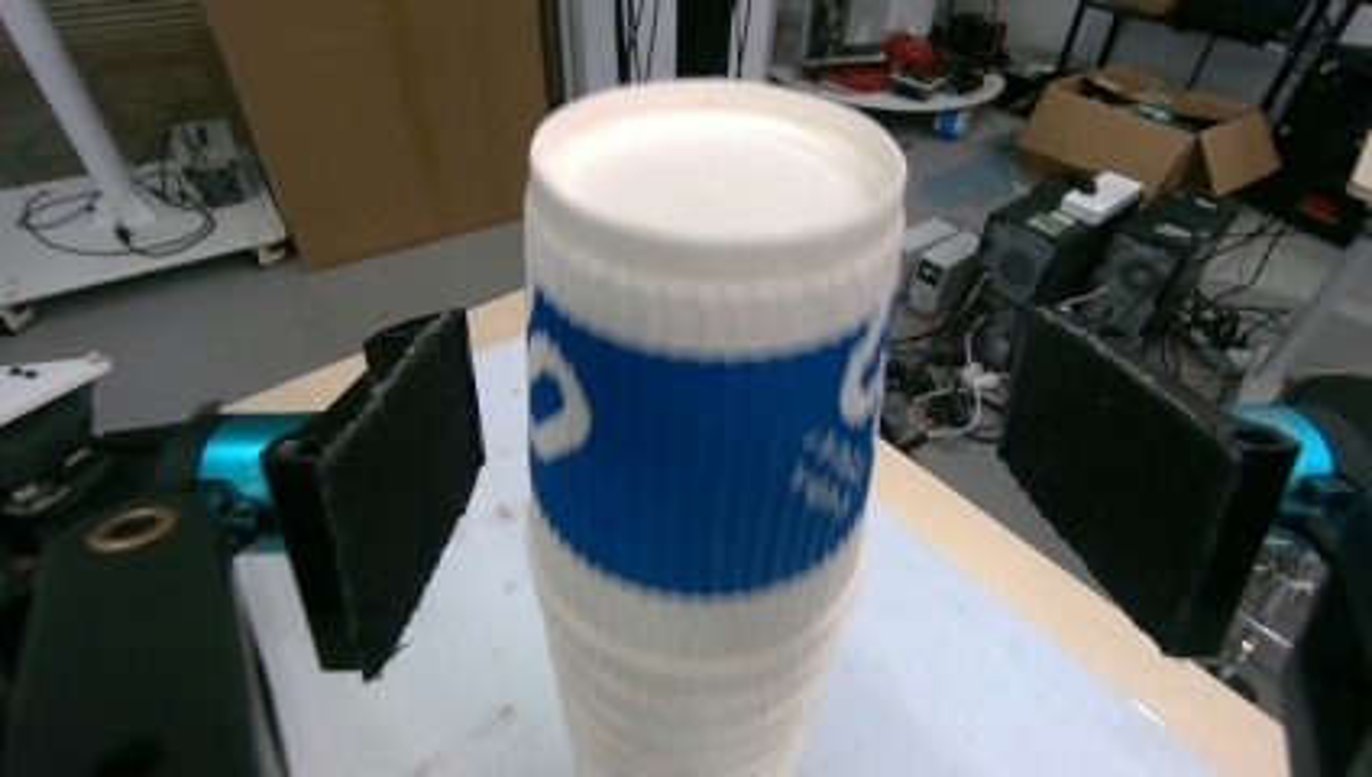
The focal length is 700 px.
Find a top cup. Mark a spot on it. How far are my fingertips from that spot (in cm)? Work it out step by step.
Where the fingertips would meet: pixel (741, 440), depth ≈ 11.2 cm
Top cup: pixel (713, 341), depth ≈ 9.6 cm
Ahead = object depth − fingertip depth = 9.6 − 11.2 = -1.6 cm
Right of the fingertips ≈ -0.5 cm
Down from the fingertips ≈ -1.5 cm
Distance = √(ahead² + right² + down²) = √((-1.6)² + (-0.5)² + (-1.5)²) = 2.2 cm
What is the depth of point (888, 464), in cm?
58.0
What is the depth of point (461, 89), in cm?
182.6
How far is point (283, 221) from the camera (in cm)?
187.4
